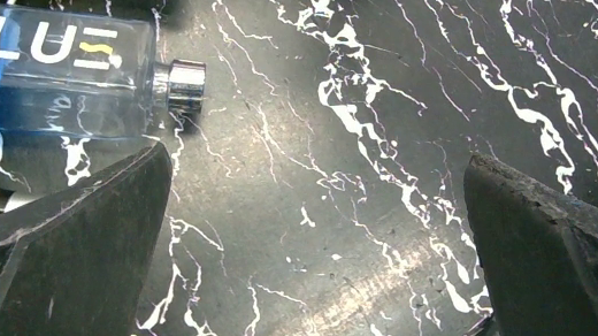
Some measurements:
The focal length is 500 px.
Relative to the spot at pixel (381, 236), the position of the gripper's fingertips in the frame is higher.
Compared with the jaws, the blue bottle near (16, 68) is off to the left.
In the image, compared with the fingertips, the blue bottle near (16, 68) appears higher.
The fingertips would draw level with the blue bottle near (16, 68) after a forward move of 4.1 in.
